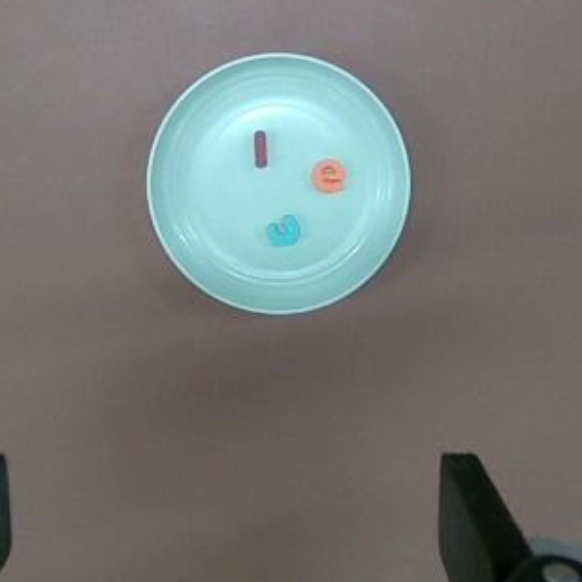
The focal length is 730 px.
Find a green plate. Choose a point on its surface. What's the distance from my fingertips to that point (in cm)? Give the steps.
Where the fingertips would meet: at (227, 468), depth ≈ 16.4 cm
Green plate: at (277, 174), depth ≈ 56.5 cm
Ahead = object depth − fingertip depth = 56.5 − 16.4 = 40.1 cm
Right of the fingertips ≈ 1.4 cm
Down from the fingertips ≈ -7.7 cm
Distance = √(ahead² + right² + down²) = √(40.1² + 1.4² + (-7.7)²) = 40.9 cm
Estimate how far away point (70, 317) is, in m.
0.583
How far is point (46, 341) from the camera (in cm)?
58.5
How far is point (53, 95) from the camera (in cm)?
56.2
